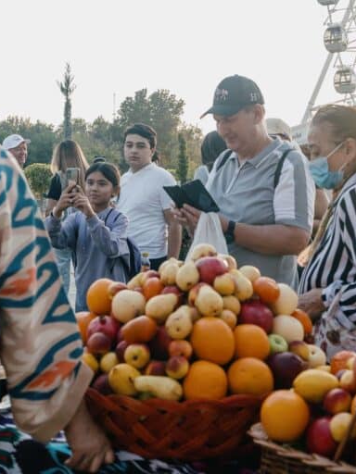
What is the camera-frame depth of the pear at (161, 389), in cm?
156.5
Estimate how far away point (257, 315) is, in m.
1.788
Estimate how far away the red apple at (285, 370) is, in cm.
168.0
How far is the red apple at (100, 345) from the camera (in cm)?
172.9
